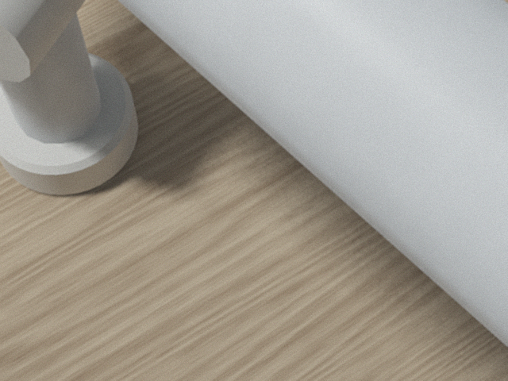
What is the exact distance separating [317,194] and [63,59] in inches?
7.29

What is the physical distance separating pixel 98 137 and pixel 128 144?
2.6cm

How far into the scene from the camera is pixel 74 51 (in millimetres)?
522

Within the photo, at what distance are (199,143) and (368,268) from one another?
0.140 m

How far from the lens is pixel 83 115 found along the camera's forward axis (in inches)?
22.49

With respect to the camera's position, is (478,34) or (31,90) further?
(31,90)

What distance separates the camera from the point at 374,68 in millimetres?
181

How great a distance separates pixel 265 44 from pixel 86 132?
40.9 cm

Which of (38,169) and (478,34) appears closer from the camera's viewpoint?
(478,34)

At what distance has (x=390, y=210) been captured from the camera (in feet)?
0.619

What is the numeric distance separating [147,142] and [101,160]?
0.049 m

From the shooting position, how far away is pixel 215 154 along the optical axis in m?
0.618

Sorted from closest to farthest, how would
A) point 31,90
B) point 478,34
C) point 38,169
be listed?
point 478,34
point 31,90
point 38,169

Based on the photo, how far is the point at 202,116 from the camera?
2.071 ft

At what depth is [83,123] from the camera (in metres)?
0.577

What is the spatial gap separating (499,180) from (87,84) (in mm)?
416

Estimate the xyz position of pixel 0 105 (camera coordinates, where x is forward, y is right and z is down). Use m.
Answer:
(0.595, -0.161, -0.054)

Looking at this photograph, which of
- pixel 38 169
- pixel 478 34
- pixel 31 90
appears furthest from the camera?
pixel 38 169

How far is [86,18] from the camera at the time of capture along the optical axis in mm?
670

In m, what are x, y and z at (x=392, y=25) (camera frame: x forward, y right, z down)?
(0.181, 0.027, -0.032)

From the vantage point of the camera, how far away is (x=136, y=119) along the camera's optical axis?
24.50 inches

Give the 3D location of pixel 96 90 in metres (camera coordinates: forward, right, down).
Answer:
(0.577, -0.097, -0.062)
